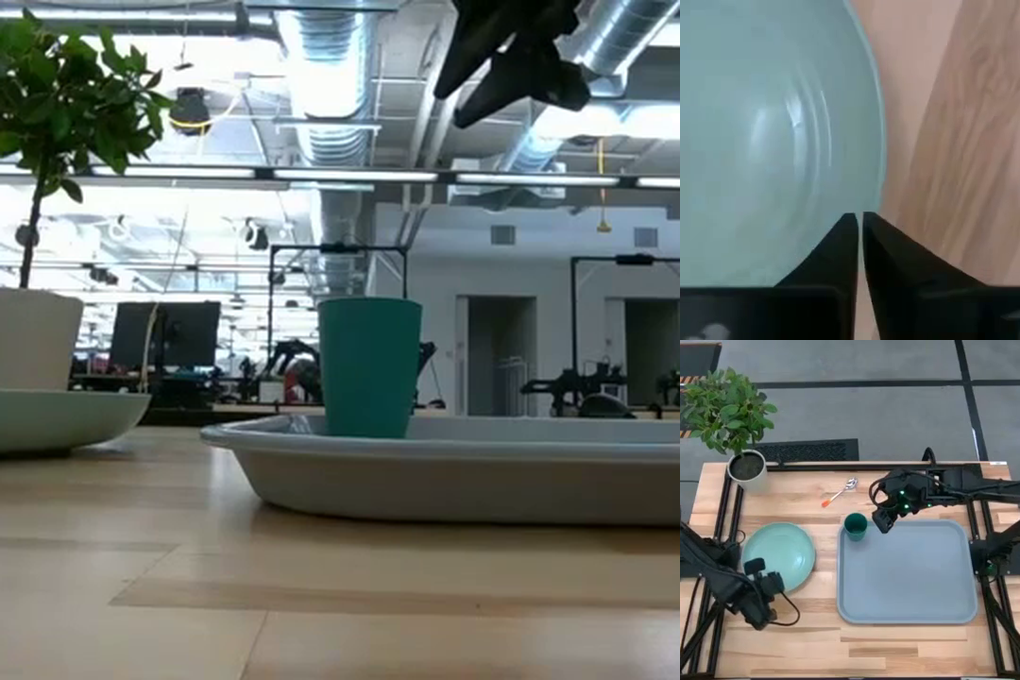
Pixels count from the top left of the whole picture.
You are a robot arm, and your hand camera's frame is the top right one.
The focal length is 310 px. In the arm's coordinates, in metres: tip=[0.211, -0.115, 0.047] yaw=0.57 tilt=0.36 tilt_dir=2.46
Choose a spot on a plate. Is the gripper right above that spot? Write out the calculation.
Plate: at (694, 150)
Where the gripper would land: (861, 208)
Gap right in the picture ≈ -0.093 m
Gap up in the picture ≈ 0.032 m
Picture right, in the arm's axes = (cos(yaw), sin(yaw)) = (cos(0.57), sin(0.57)) = (0.842, 0.540)
Picture up, in the arm's axes = (-sin(yaw), cos(yaw)) = (-0.540, 0.842)
Move = gap right · picture right + gap up · picture up = -0.093 · (0.842, 0.540) + 0.032 · (-0.540, 0.842) = (-0.096, -0.023) m
New position = tip + move = (0.211, -0.115) + (-0.096, -0.023) = (0.115, -0.138) m
Distance to move = √((-0.096)² + (-0.023)²) = 0.099 m
Lined up (within 0.02 m)? 0.099 ≥ 0.02, so no
